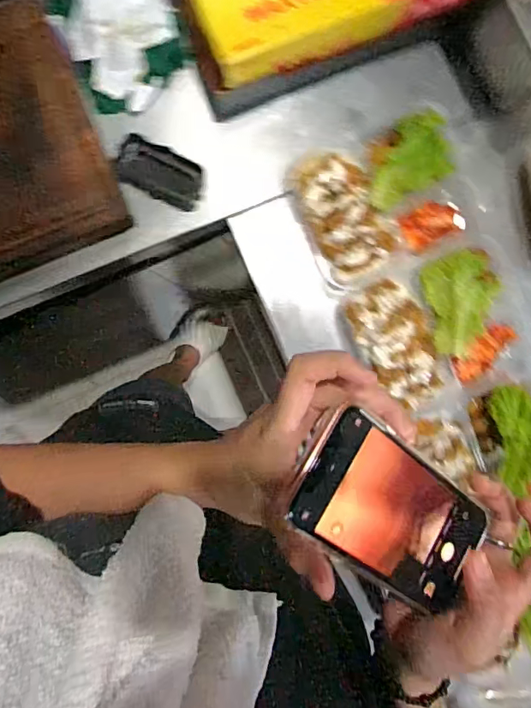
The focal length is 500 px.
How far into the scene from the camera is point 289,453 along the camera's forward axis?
10.87 inches

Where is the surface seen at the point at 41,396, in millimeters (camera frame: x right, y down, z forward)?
(-589, 112, 1312)

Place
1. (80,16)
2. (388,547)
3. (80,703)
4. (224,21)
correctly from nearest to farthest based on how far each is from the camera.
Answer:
(80,703), (388,547), (224,21), (80,16)

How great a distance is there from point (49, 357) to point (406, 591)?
3.948ft

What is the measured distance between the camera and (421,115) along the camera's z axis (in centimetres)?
56.8

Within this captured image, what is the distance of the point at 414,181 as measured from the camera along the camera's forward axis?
60.8cm

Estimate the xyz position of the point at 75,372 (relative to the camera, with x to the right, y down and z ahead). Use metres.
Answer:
(-0.507, 0.049, 1.332)

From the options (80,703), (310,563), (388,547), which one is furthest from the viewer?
(388,547)

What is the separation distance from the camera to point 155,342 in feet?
4.489

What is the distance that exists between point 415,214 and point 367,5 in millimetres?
231

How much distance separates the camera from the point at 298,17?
51.9cm

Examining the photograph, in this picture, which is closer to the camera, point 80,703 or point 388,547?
point 80,703

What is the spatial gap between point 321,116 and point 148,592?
608 millimetres

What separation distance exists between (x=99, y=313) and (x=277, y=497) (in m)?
1.148

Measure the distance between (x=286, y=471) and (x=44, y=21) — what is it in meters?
0.612

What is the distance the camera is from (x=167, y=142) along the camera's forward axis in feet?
2.053

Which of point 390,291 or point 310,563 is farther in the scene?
point 390,291

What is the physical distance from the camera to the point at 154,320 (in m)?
1.344

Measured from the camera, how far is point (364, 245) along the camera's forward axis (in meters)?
0.601

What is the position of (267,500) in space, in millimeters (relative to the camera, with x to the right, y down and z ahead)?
(1, 82, 280)

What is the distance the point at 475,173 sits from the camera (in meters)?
0.652

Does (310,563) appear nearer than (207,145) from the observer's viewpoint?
Yes

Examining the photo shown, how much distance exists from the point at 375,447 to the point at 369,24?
1.605 feet
